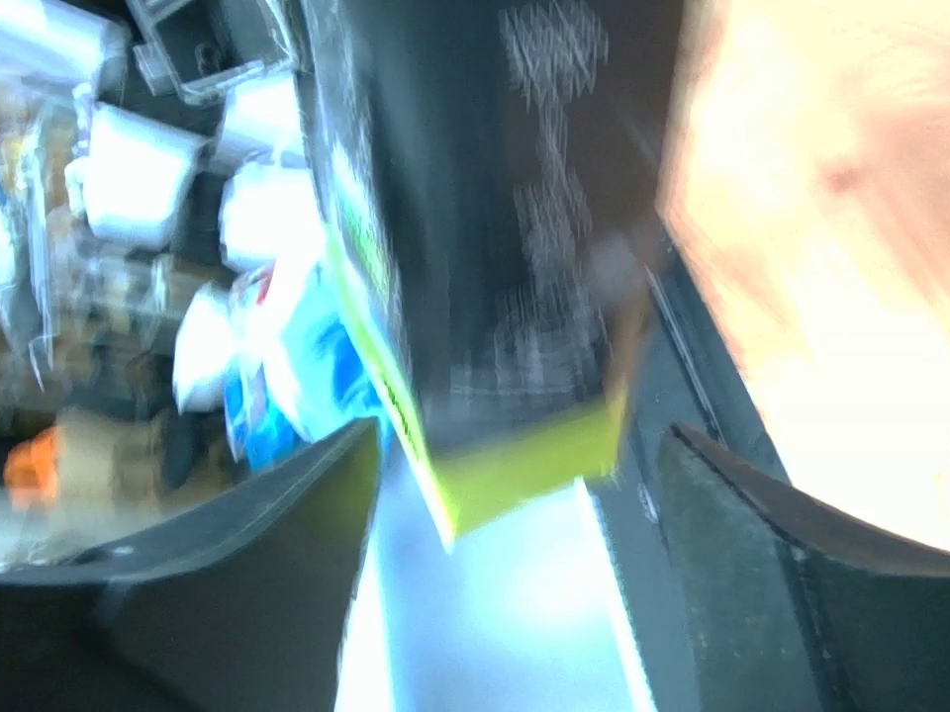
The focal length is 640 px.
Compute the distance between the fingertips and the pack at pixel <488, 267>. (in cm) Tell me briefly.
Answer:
Around 5.0 cm to the pack at pixel <488, 267>.
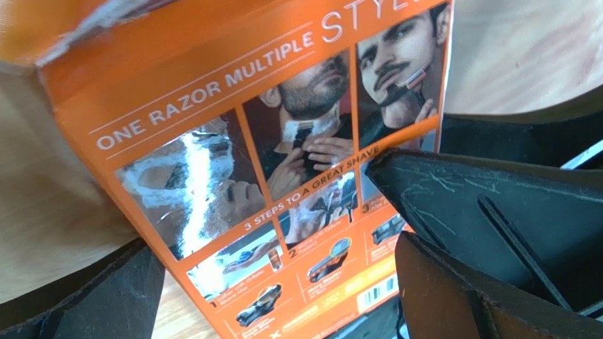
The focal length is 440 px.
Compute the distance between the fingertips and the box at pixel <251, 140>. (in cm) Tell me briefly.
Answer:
Around 4.9 cm to the box at pixel <251, 140>.
